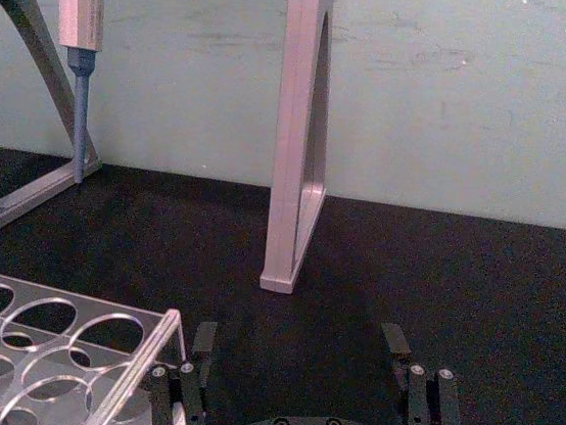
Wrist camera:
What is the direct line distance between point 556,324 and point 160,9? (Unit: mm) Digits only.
453
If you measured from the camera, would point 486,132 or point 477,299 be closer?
point 477,299
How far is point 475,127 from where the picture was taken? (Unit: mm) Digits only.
389
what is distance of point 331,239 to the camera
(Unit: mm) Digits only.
378
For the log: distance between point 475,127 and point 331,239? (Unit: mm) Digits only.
179
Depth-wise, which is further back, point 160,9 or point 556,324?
point 160,9
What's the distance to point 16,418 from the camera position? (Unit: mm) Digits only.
157
